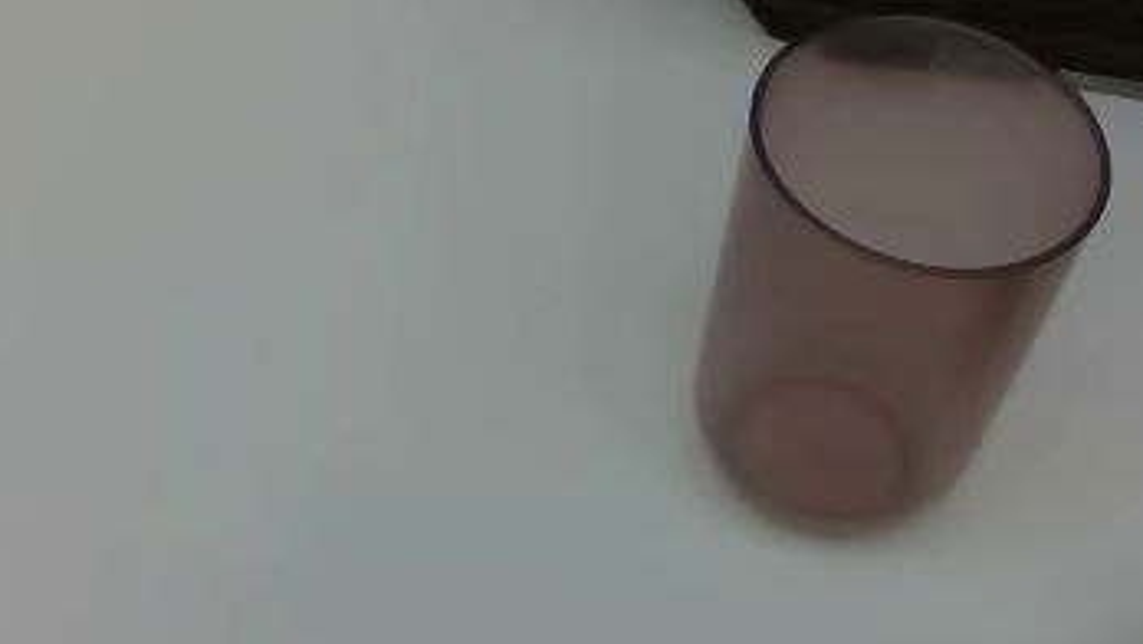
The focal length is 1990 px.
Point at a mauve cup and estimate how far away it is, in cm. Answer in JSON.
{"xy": [924, 182], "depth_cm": 40.5}
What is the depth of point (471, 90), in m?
0.505
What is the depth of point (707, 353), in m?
0.428
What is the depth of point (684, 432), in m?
0.449
